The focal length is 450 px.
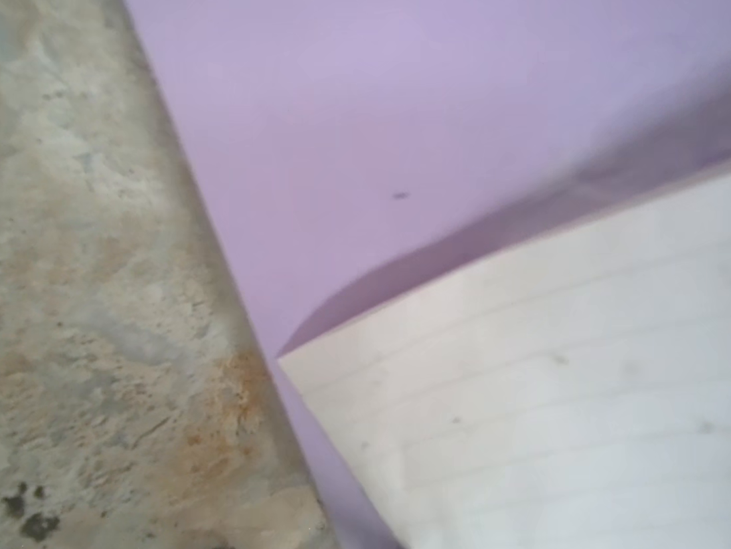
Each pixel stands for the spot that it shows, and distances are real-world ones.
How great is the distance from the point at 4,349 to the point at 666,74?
0.351 feet

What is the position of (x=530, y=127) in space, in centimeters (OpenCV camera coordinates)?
(2.2, -1.9, 6.7)

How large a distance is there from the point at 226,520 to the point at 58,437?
0.037 metres

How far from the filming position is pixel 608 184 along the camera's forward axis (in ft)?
0.217

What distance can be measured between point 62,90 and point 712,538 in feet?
0.420

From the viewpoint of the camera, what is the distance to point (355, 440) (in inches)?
3.37

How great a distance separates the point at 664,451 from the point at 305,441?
0.062 m

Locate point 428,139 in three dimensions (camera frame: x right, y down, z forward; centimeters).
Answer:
(0.9, -1.8, 6.9)

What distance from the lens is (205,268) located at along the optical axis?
80mm

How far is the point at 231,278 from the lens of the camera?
0.081m

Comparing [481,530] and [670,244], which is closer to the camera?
[670,244]

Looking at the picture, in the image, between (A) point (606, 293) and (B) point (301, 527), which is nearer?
(A) point (606, 293)

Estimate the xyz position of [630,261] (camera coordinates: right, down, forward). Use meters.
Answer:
(0.035, -0.001, 0.066)

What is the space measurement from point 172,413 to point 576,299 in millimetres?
72

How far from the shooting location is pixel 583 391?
74 millimetres

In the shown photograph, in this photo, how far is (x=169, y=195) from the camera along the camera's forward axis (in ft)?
0.251

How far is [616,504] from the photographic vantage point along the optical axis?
8.0 centimetres

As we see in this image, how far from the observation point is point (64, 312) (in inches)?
2.85

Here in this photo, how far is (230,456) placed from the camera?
0.282 feet

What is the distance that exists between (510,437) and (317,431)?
36 millimetres
